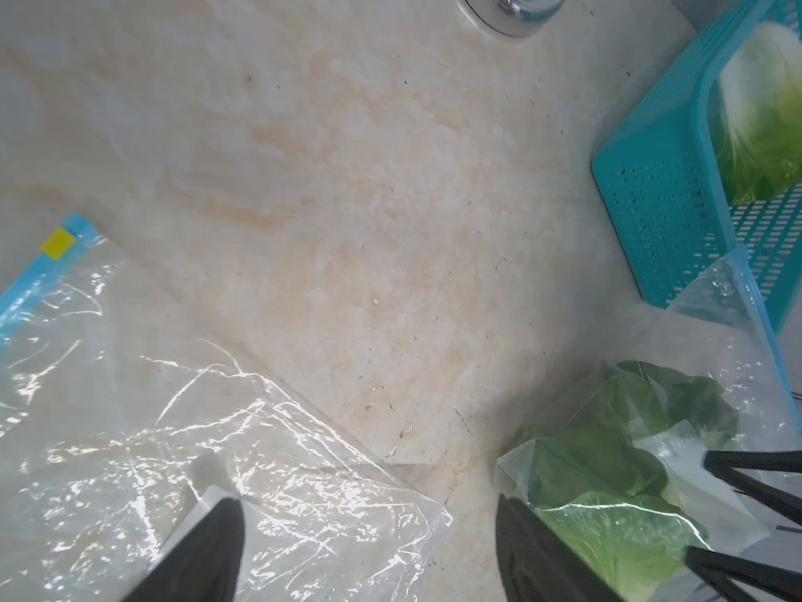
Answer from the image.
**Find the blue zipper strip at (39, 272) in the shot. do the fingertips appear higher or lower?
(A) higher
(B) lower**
(B)

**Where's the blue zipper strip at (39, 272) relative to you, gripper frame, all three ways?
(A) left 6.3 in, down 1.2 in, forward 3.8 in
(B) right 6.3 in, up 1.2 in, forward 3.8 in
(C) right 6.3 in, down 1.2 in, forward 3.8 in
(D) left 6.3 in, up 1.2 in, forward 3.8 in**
(D)

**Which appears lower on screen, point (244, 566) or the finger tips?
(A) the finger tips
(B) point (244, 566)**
(B)

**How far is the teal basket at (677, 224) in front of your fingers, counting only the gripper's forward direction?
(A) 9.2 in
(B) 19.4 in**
(A)

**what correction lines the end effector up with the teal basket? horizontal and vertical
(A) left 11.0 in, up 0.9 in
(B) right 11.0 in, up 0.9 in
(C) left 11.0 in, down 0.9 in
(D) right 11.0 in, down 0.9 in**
(B)

